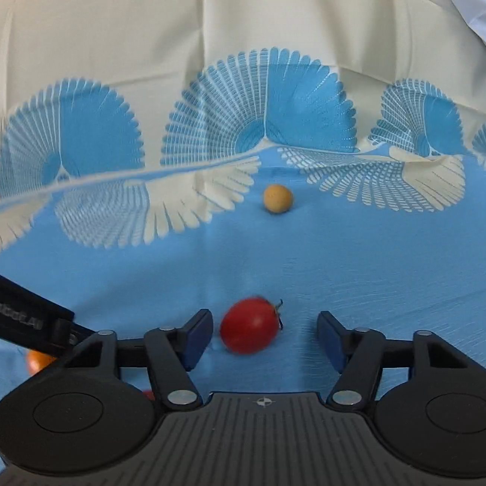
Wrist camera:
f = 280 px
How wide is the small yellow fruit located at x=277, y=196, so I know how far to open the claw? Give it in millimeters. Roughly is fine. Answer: Around 27 mm
